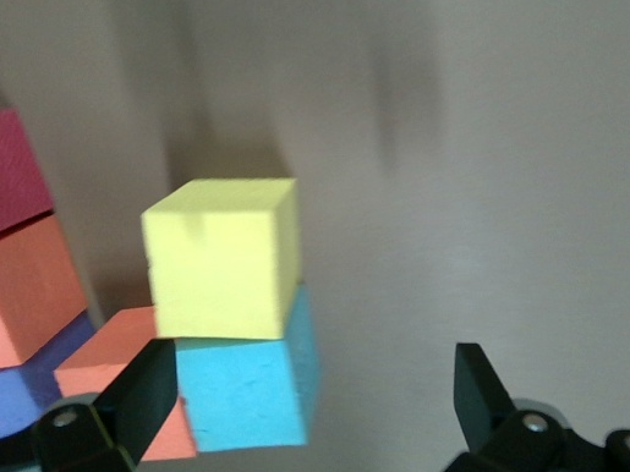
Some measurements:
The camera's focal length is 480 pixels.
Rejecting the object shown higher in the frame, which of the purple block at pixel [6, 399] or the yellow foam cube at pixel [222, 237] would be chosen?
The purple block

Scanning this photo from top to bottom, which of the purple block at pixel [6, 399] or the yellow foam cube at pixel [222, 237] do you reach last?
The purple block

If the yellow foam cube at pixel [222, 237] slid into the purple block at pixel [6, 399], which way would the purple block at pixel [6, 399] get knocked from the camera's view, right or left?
Left

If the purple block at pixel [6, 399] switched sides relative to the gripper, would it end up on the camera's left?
No

